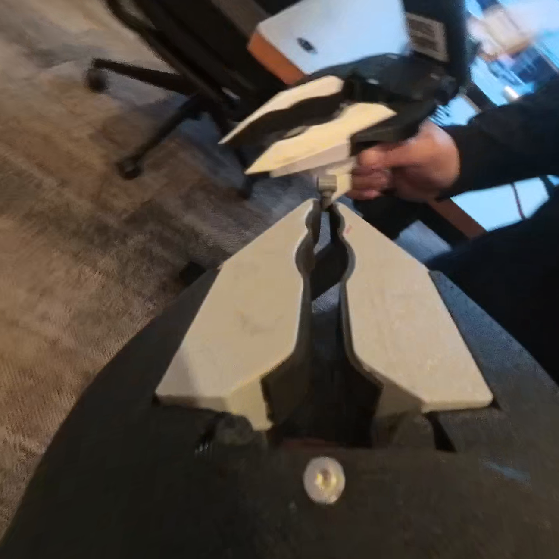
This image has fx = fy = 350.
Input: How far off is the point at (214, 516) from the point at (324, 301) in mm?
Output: 1234 mm
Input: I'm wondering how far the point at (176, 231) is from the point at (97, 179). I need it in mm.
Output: 266 mm
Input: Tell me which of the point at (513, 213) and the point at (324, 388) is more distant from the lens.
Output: the point at (513, 213)
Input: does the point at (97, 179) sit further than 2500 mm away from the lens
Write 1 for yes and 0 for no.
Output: 0
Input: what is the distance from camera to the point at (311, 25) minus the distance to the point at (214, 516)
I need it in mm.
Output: 469 mm
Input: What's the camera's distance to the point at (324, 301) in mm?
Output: 1272 mm
